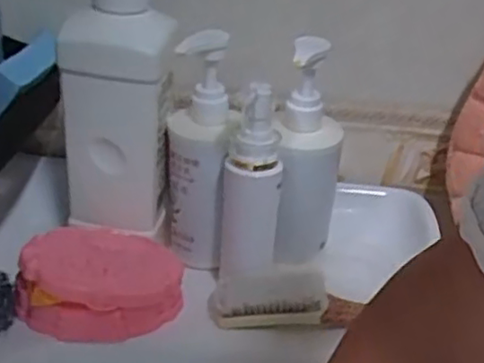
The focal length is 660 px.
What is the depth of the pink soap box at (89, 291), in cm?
52.2
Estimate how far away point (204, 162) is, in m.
0.508
